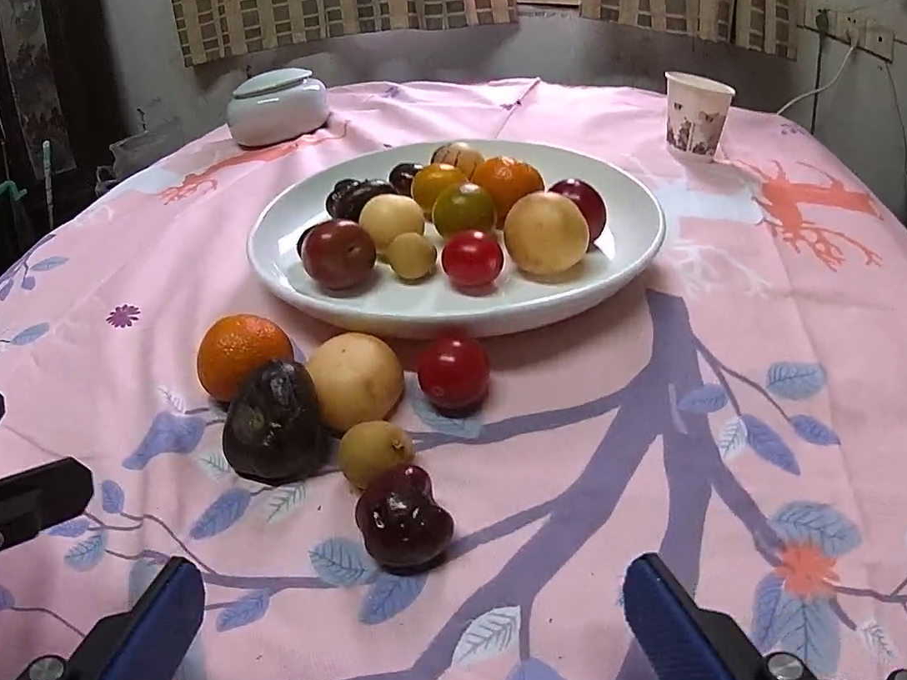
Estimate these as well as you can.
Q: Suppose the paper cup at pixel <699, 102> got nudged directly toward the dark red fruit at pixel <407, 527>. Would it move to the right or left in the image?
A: Left
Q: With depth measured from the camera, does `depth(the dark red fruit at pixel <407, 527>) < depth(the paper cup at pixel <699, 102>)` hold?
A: Yes
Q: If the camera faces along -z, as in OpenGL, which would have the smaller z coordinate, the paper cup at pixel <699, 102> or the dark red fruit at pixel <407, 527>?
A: The paper cup
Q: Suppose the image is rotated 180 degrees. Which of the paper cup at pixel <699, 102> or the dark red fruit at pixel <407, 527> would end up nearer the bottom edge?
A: The paper cup
